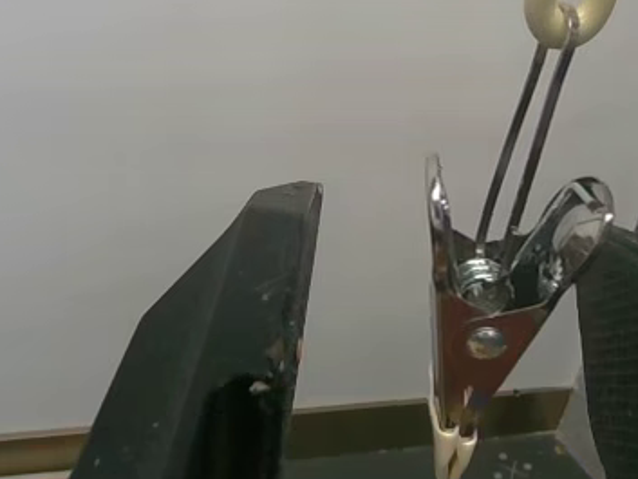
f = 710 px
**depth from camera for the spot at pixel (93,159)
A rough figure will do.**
65cm

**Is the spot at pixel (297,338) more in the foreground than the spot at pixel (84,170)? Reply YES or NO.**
YES

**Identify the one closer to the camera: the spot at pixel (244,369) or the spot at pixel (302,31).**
the spot at pixel (244,369)

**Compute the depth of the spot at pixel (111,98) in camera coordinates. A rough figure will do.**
62cm

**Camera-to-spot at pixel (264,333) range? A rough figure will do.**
7cm

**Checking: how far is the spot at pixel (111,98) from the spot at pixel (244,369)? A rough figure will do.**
59cm

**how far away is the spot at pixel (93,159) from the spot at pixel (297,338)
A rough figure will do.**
61cm

